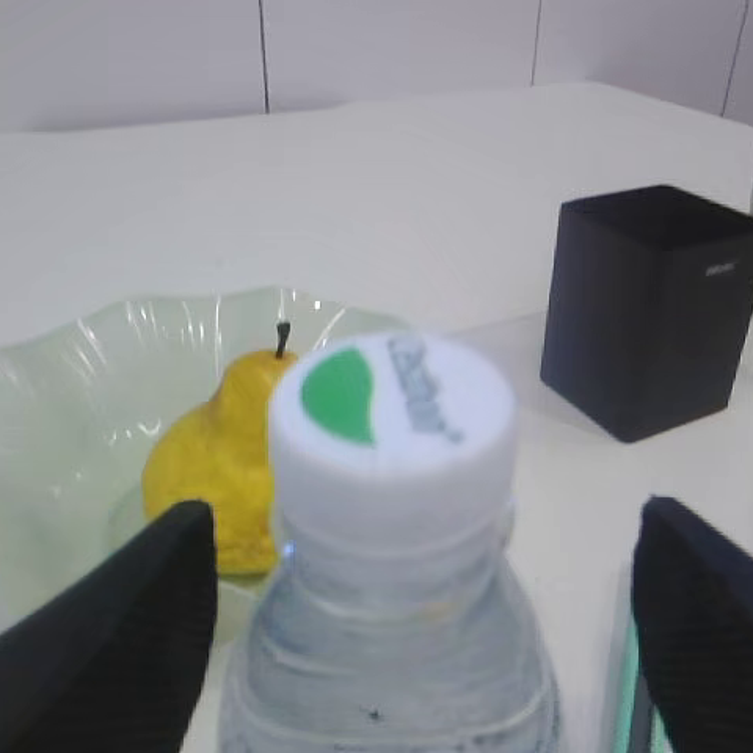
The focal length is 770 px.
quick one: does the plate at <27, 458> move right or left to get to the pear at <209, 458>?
right
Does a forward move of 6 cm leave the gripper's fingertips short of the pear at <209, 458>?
yes
